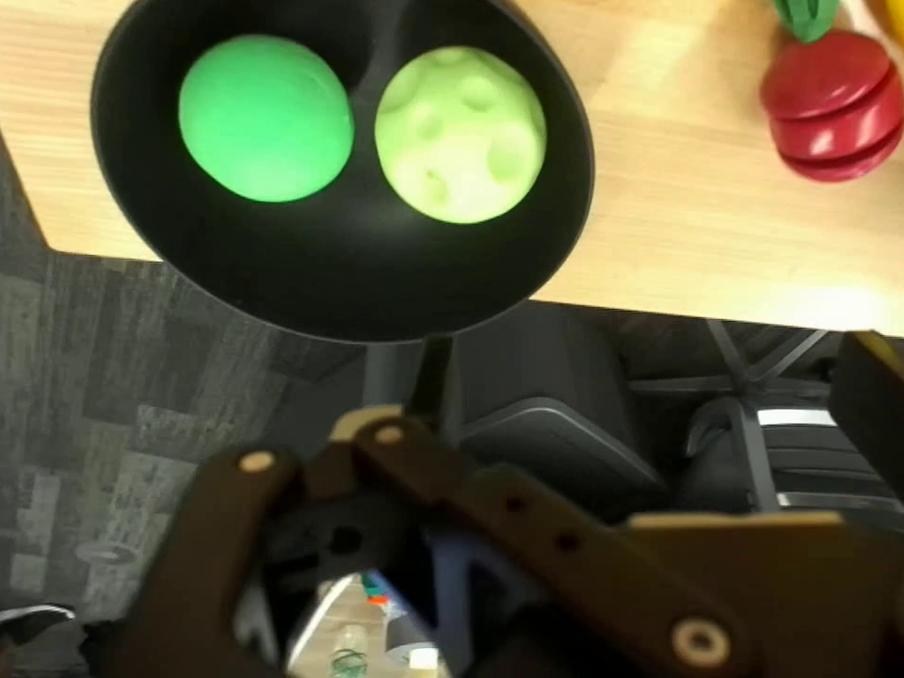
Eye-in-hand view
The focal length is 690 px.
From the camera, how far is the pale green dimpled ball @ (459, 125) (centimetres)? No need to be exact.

Around 24 cm.

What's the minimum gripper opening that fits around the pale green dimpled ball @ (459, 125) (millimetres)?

About 62 mm, judging by the image.

